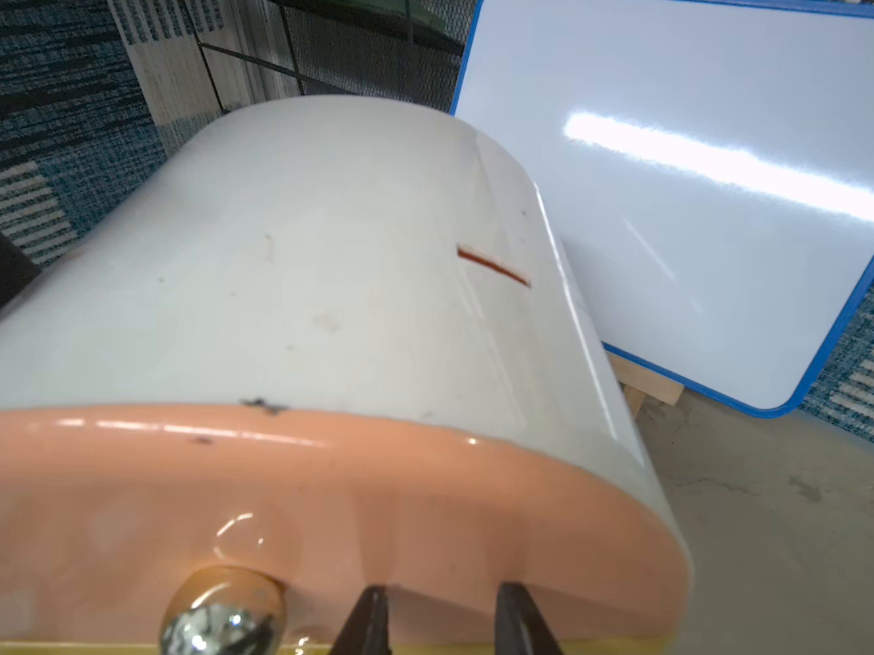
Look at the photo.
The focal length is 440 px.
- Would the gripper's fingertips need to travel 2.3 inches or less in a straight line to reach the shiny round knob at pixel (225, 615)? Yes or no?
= yes
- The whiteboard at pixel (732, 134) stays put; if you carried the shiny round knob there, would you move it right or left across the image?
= right
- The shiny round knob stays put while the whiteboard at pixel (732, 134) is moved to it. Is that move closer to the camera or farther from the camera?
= closer
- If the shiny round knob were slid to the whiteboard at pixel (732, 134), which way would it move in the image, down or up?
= up
